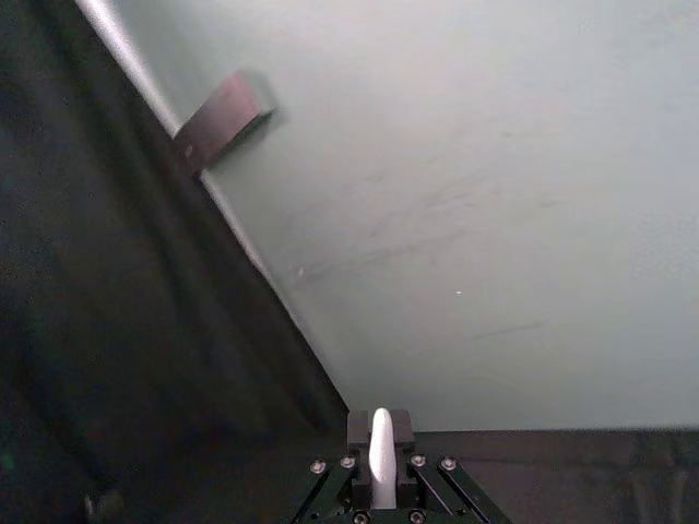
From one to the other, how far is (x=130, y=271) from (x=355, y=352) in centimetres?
50.5

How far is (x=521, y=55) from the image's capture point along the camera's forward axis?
1.803 feet

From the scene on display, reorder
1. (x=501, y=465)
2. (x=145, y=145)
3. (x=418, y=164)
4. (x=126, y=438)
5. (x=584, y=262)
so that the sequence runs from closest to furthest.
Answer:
(x=501, y=465) → (x=584, y=262) → (x=418, y=164) → (x=126, y=438) → (x=145, y=145)

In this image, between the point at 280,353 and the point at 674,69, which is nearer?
the point at 674,69

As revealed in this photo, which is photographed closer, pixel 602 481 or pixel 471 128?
pixel 602 481

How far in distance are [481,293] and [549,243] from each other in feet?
0.47

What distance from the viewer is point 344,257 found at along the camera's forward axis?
0.85 metres

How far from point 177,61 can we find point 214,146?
0.19 meters

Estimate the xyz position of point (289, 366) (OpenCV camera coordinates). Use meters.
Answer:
(-0.134, 0.237, 0.981)

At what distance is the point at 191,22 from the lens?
0.80m

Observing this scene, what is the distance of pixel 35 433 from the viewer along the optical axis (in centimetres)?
76.1

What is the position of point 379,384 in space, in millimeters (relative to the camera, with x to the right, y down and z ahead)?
(68, 272, 957)

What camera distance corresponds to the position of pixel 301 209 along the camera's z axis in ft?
2.81

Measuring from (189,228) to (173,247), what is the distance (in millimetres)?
53

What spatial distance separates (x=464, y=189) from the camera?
665mm

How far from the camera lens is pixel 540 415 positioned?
0.77m

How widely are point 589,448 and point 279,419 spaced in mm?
768

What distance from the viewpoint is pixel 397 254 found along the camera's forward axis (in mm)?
784

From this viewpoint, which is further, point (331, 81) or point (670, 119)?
point (331, 81)

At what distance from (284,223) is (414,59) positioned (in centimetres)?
42.0

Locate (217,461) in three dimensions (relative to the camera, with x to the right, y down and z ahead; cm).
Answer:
(-21.6, 32.8, 70.4)

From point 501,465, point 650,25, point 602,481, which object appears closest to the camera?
point 602,481

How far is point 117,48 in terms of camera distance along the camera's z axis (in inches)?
35.32
